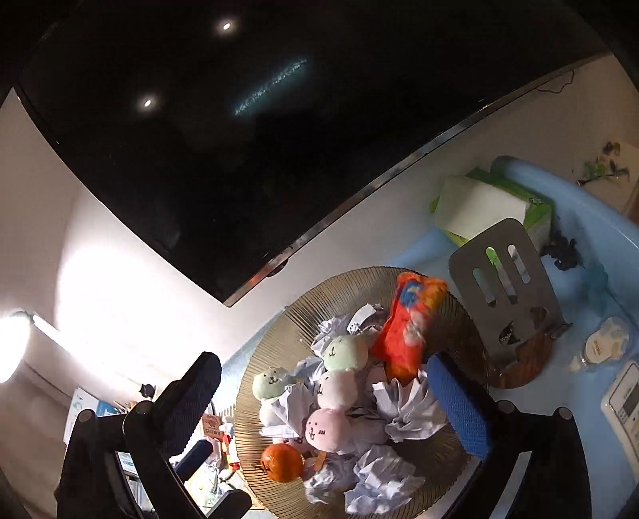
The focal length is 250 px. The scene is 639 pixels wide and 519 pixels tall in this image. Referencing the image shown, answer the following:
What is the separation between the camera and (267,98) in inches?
4.76

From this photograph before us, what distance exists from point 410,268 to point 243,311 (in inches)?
9.99

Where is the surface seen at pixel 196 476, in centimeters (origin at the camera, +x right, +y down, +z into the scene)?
(-24.3, 37.2, 31.8)

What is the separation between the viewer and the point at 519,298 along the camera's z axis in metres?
0.120

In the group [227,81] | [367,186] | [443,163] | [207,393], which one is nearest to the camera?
[207,393]

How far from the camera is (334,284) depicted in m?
0.268

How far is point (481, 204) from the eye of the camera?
18.2cm

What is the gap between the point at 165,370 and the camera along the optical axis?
436 millimetres

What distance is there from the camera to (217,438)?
340 millimetres

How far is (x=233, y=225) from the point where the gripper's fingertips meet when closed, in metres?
0.114

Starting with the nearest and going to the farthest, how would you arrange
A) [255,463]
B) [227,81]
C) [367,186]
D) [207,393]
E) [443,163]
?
[207,393] → [227,81] → [367,186] → [255,463] → [443,163]

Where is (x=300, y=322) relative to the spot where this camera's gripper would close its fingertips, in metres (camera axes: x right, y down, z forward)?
(-0.028, 0.011, 0.168)

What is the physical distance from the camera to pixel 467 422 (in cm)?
6.1

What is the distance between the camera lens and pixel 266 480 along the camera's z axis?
18.6cm

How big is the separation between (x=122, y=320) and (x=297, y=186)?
0.416 m

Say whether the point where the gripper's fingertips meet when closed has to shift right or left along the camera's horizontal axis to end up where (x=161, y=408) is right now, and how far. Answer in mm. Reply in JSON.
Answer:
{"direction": "left", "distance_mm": 52}

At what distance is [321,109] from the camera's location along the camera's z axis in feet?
0.428

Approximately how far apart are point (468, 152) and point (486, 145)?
3.6 centimetres

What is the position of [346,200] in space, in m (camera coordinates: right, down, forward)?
(0.017, -0.060, 0.172)

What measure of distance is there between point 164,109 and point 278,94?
0.080 m

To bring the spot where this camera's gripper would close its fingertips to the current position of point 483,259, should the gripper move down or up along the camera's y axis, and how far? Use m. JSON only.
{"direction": "up", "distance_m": 0.052}

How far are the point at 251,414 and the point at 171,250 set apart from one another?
0.201m

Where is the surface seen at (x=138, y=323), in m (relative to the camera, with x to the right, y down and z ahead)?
(-0.332, 0.073, 0.351)

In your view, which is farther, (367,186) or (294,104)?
(367,186)

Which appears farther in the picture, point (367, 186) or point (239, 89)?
point (367, 186)

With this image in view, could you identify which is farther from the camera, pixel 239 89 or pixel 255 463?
pixel 255 463

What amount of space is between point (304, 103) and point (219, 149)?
0.064 m
